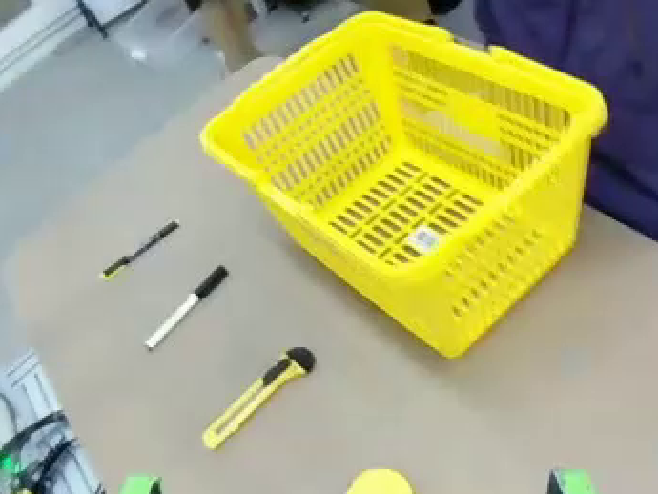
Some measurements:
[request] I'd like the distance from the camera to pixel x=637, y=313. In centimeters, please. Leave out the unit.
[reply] 61.7
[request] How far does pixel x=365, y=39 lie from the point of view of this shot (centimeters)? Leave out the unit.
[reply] 77.7
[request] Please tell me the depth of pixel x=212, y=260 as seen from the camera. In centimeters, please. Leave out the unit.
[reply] 88.1
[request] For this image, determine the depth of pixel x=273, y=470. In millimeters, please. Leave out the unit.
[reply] 649
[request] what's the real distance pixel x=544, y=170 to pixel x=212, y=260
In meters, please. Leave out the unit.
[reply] 0.485
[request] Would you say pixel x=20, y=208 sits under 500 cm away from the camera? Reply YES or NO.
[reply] YES
